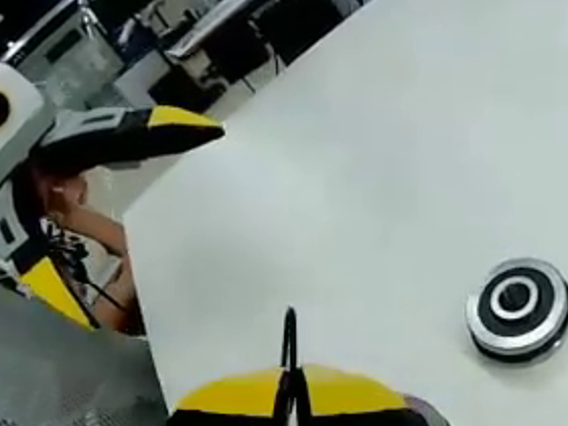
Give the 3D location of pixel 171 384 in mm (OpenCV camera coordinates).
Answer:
(-72, 113, 258)

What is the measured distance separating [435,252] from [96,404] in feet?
0.75

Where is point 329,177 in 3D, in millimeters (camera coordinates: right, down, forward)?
(35, -27, 323)

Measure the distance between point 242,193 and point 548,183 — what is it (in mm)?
264

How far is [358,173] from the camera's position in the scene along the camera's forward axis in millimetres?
304

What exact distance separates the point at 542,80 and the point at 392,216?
0.473 feet

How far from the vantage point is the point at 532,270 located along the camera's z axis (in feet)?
0.49

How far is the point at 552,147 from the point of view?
0.20 m

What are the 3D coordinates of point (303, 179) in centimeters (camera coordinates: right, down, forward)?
(1.6, -2.7, 34.5)

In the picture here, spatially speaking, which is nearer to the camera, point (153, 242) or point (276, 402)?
point (276, 402)

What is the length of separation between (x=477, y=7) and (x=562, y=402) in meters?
0.40

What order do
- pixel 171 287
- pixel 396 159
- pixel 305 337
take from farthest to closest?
pixel 171 287
pixel 396 159
pixel 305 337

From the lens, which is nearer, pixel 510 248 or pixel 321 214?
pixel 510 248

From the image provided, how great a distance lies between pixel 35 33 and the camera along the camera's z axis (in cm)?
456.7

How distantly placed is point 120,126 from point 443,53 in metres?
0.28

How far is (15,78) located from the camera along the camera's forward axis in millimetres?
226

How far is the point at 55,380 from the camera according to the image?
24.2 cm

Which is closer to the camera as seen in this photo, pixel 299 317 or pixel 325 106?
pixel 299 317

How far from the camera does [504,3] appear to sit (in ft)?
1.15

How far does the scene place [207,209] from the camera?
0.41m

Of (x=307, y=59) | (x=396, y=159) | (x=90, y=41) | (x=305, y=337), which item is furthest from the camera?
(x=90, y=41)

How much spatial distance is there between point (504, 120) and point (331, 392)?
221 millimetres

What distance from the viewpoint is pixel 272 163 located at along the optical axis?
399 mm
